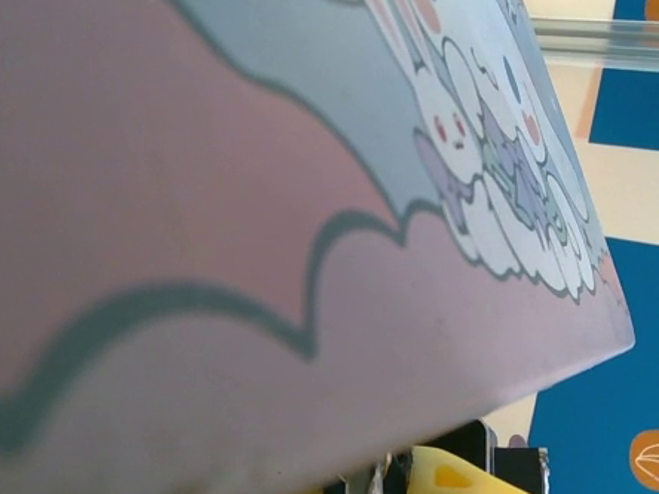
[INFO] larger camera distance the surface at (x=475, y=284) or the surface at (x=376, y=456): surface at (x=475, y=284)
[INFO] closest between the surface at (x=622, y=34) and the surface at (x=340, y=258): surface at (x=340, y=258)
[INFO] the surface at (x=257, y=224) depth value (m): 0.063
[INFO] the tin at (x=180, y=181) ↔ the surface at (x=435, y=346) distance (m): 0.046
